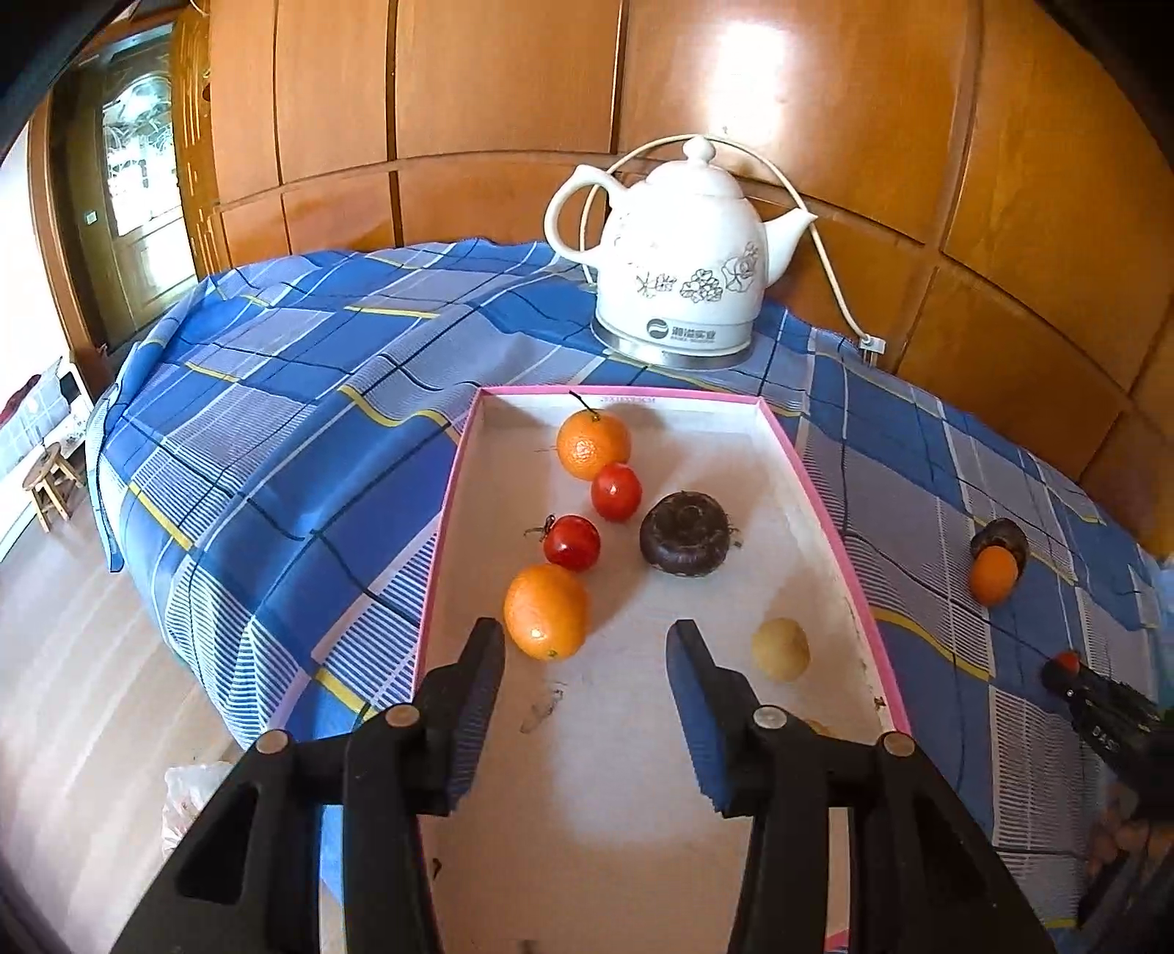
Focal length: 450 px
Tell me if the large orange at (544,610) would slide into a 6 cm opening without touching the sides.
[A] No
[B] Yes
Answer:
[B] Yes
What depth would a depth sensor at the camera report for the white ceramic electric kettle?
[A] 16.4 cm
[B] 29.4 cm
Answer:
[B] 29.4 cm
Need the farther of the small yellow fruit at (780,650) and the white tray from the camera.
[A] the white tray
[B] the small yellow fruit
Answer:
[B] the small yellow fruit
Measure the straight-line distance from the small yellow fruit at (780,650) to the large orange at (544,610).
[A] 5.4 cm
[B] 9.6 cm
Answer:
[B] 9.6 cm
